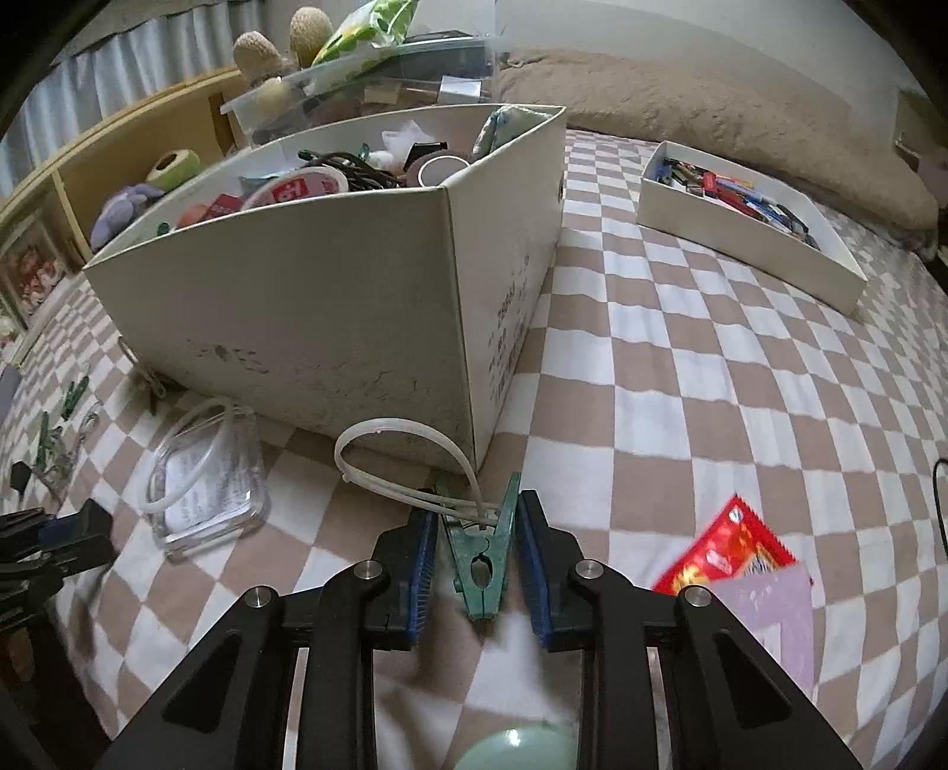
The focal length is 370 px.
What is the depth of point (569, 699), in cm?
9.1
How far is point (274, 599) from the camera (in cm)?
6.3
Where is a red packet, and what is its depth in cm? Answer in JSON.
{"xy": [739, 544], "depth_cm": 11.2}
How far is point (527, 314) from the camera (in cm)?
18.8
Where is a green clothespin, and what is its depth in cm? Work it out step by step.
Position in the image: (479, 552)
Opposite edges: (448, 540), (509, 548)
Size in pixels = √((509 − 448)² + (548 − 540)²) = 62 px
True size ≈ 2.0 cm
Depth = focal length × true size ÷ size in pixels = 370 × 2.0 ÷ 62 = 11.9 cm
